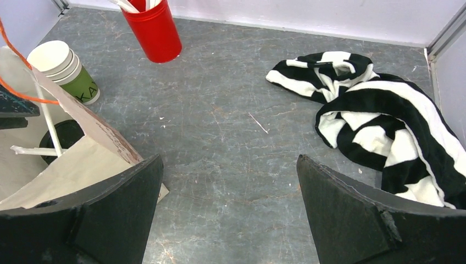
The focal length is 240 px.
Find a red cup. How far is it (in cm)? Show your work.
Pixel: (151, 23)
Edges: (135, 35), (173, 22)
Span in the image = √((173 − 135)² + (35 − 22)²) = 40 px
Physical span ≈ 10.0 cm
Depth = focal length × physical span ÷ span in the image = 240 × 10.0 ÷ 40 = 60.0 cm
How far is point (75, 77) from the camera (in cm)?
52.7
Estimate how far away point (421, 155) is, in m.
0.402
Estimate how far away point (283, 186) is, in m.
0.473
